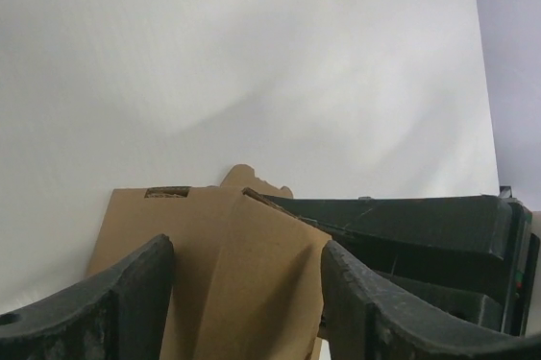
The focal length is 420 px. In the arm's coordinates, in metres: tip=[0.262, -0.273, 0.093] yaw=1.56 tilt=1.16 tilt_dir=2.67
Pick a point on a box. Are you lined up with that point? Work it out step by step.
Box: pixel (239, 345)
Where the gripper would land if lowered straight down: (247, 246)
Offset right in the picture ≈ -0.015 m
Offset up in the picture ≈ -0.030 m
Picture right, in the arm's axes = (cos(yaw), sin(yaw)) = (cos(1.56), sin(1.56)) = (0.011, 1.000)
Picture up, in the arm's axes = (-sin(yaw), cos(yaw)) = (-1.000, 0.011)
Move = offset right × picture right + offset up × picture up = -0.015 × (0.011, 1.000) + (-0.030) × (-1.000, 0.011) = (0.030, -0.015) m
Target = tip + move = (0.262, -0.273) + (0.030, -0.015) = (0.292, -0.288) m
Distance to move = √(0.030² + (-0.015)²) = 0.034 m
Lined up (within 0.02 m)? 0.034 ≥ 0.02, so no
